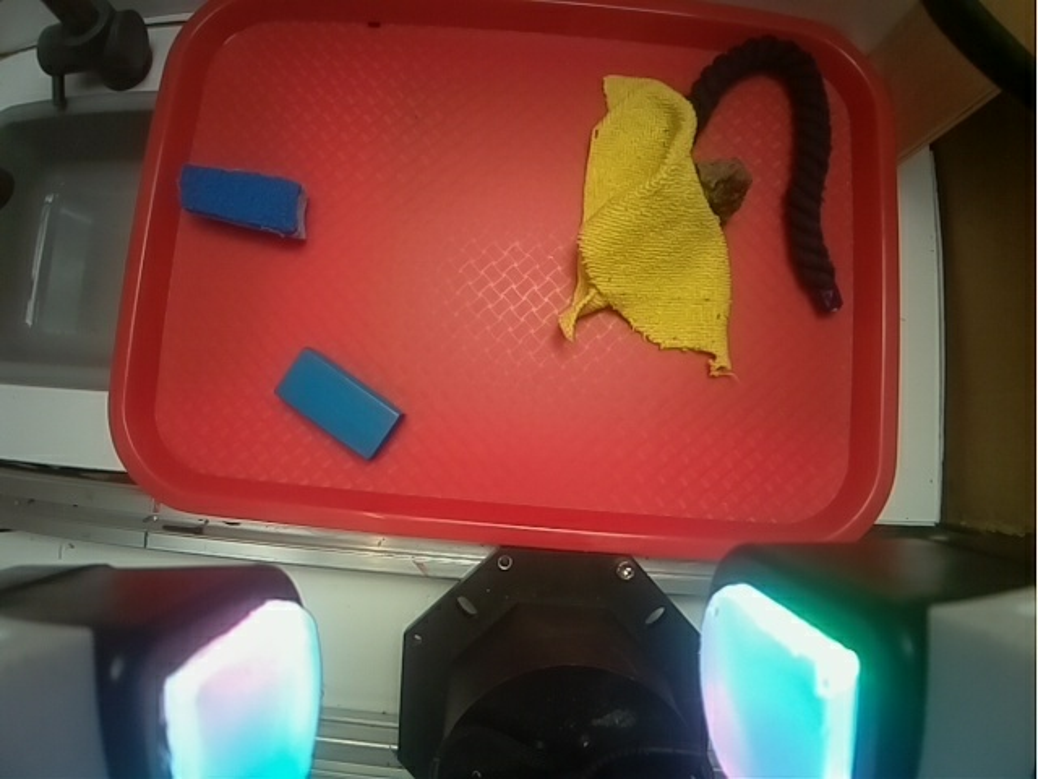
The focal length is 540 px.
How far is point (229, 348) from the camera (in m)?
0.297
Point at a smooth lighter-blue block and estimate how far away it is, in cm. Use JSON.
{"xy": [338, 404], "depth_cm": 28.7}
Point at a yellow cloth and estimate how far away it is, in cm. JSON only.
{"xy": [654, 244], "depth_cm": 28.5}
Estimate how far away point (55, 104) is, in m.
0.322
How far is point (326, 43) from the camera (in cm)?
30.7
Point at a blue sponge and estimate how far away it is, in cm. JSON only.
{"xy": [244, 202], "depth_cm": 28.8}
